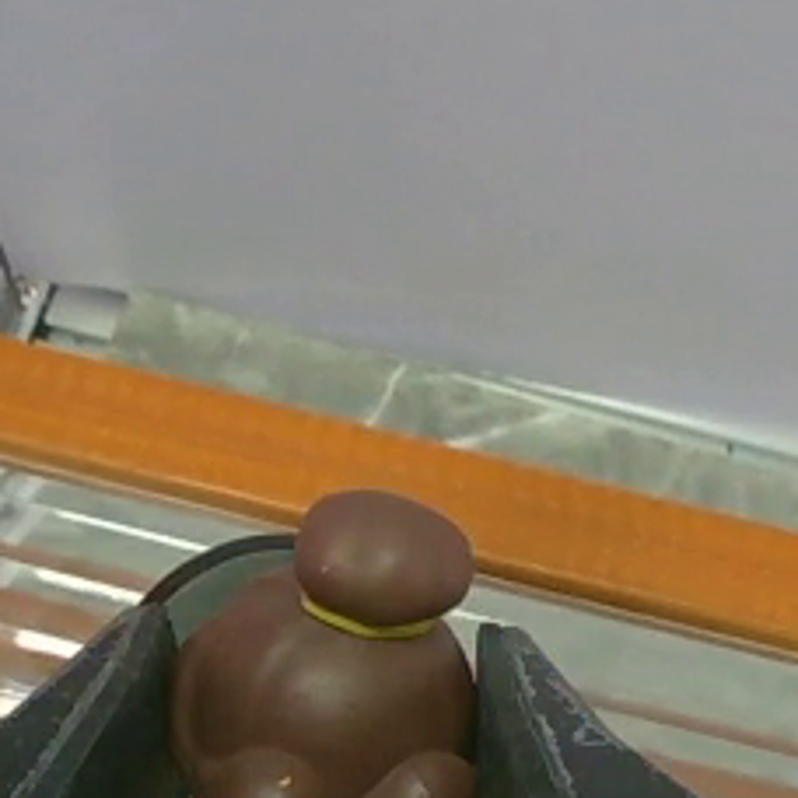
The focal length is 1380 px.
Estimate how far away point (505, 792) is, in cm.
11.0
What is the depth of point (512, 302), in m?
0.51
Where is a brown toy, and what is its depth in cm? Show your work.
Pixel: (320, 687)
Edges: (176, 679), (470, 679)
Apparent size = 470 - 176 = 294 px
Real size ≈ 2.8 cm
Distance from the camera = focal length · real size / apparent size = 1380 · 2.8 / 294 = 13.1 cm
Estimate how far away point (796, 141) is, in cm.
40.8
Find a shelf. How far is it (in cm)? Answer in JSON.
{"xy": [743, 544], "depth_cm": 21.5}
